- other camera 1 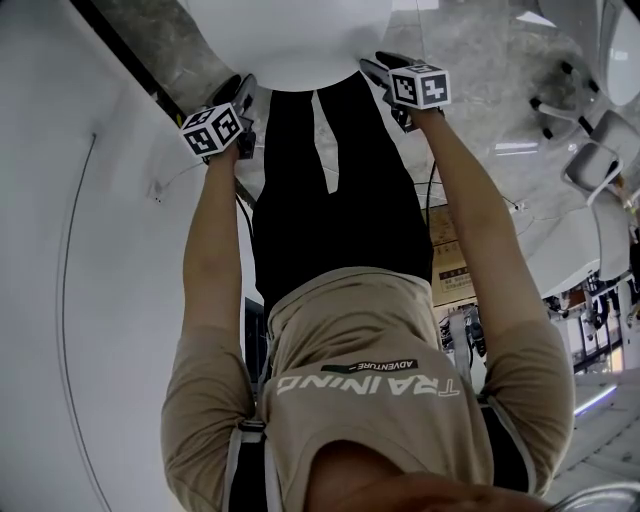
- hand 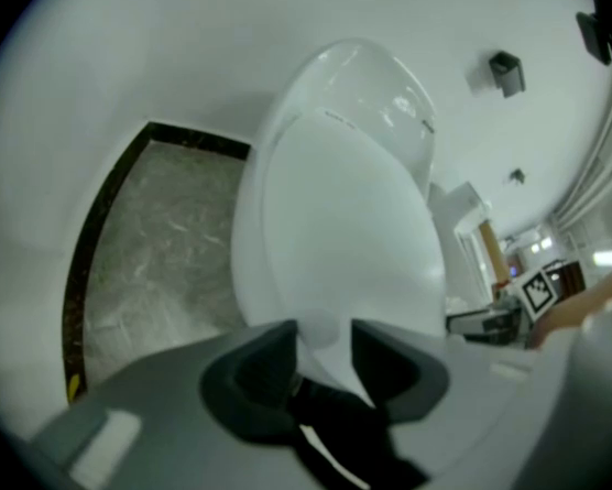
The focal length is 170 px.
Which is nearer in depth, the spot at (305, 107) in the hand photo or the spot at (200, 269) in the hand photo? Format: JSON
{"answer": "spot at (305, 107) in the hand photo"}
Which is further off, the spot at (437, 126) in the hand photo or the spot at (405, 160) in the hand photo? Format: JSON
{"answer": "spot at (437, 126) in the hand photo"}
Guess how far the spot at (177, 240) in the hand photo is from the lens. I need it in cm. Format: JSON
{"answer_cm": 46.8}
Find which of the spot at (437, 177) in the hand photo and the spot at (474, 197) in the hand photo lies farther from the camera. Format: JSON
{"answer": "spot at (437, 177) in the hand photo"}
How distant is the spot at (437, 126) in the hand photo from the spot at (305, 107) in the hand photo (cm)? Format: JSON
{"answer_cm": 75.4}
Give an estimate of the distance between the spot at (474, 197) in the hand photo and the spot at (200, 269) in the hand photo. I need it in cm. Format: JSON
{"answer_cm": 128.0}
